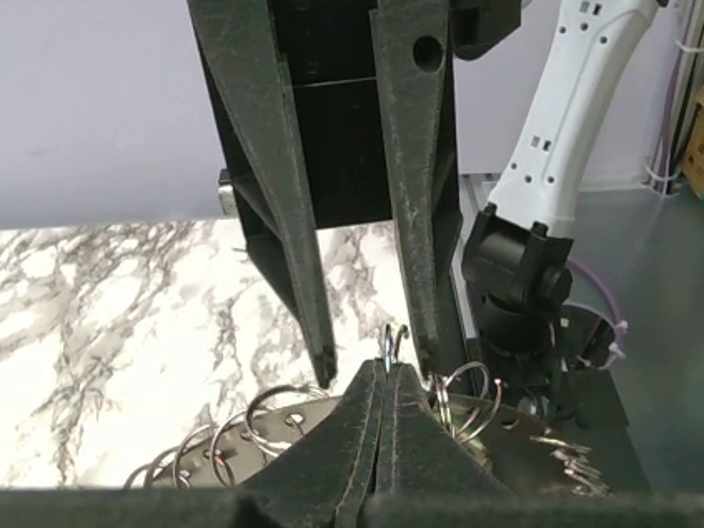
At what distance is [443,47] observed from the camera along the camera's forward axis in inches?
6.67

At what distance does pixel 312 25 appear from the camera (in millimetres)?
187

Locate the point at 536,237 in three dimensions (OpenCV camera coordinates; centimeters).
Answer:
(14.6, -2.1, 50.6)

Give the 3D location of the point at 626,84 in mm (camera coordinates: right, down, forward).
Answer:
(331, -217, 765)

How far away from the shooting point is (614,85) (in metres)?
0.49

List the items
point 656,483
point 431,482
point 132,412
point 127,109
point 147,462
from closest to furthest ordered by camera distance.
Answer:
point 431,482 → point 656,483 → point 147,462 → point 132,412 → point 127,109

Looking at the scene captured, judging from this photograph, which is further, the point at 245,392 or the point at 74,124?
the point at 74,124

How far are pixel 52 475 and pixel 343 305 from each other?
0.30m

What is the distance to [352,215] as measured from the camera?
224 mm

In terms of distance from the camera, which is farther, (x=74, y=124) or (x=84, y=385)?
(x=74, y=124)

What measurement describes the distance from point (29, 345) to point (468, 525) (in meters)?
0.72

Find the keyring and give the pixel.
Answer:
(255, 428)

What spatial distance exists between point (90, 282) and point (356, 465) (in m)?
0.72

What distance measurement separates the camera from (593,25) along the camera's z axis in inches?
18.37

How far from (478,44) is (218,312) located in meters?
0.47

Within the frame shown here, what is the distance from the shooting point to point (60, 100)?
793 millimetres

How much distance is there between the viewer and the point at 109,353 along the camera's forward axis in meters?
0.66

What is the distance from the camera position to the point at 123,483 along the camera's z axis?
537 millimetres
